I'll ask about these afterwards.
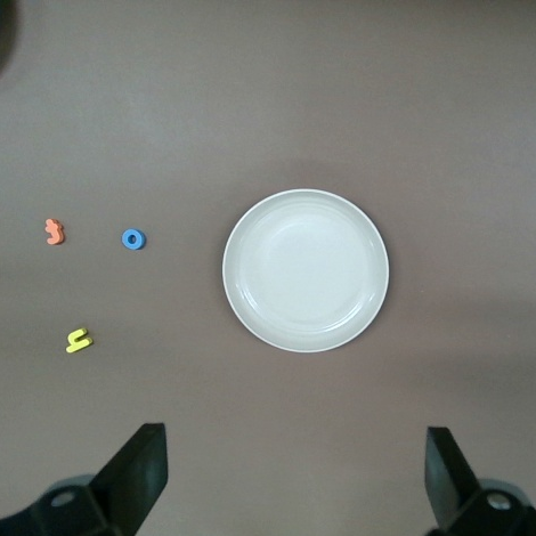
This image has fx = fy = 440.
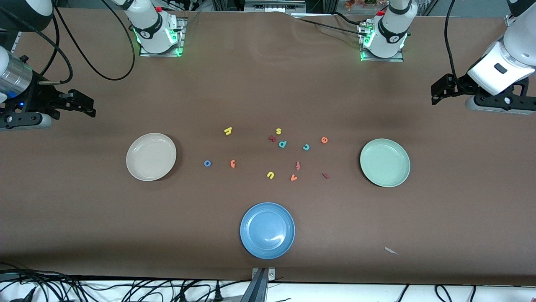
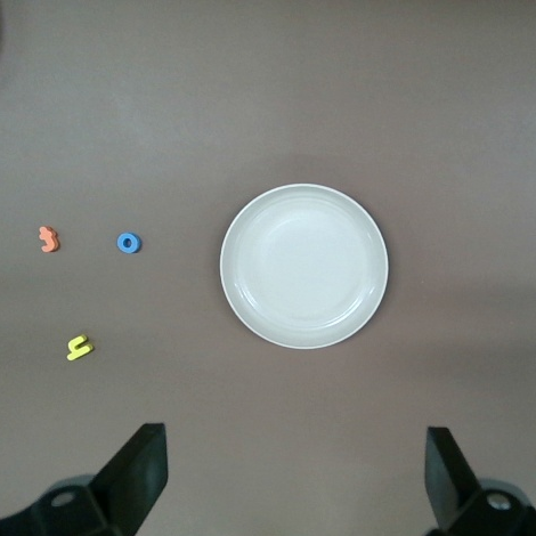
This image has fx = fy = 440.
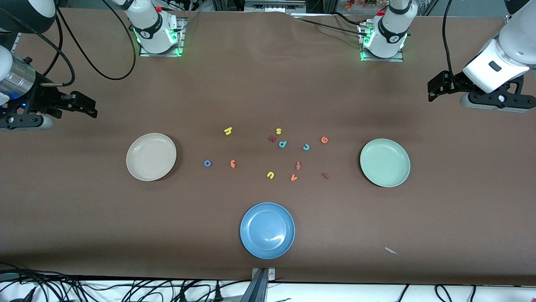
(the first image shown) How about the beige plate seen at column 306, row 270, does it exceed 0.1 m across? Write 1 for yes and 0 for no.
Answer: 1
